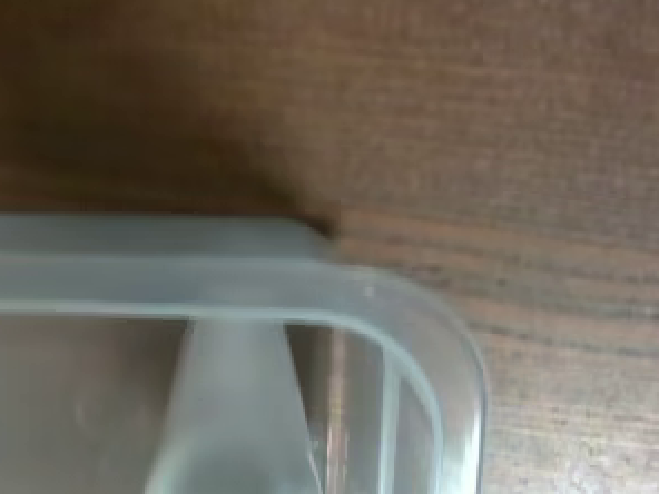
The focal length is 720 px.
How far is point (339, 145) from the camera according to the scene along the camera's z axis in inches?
7.61

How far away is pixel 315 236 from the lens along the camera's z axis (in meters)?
0.20

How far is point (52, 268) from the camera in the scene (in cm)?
19.3

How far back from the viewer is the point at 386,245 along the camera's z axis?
0.20 metres

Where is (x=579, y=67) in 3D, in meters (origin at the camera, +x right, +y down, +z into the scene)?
(0.059, -0.043, 0.194)

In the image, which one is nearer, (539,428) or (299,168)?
(299,168)

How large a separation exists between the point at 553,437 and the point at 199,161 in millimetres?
126

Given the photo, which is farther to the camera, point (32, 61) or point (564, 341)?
point (564, 341)

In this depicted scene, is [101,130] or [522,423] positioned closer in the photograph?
[101,130]

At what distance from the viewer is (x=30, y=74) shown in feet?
0.60

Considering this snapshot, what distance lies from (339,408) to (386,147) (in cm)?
7.4

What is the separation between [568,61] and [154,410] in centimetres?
14.3

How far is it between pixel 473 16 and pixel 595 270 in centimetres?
7.3

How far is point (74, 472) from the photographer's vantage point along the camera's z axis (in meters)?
0.21

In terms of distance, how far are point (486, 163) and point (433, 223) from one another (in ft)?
0.07

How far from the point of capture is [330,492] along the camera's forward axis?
214mm

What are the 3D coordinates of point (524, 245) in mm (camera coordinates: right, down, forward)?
(50, 0, 203)

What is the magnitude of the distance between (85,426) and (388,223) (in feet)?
0.35

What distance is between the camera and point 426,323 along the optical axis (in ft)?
0.67

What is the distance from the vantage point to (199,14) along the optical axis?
18.4cm

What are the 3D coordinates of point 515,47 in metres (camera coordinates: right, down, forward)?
(0.044, -0.048, 0.192)
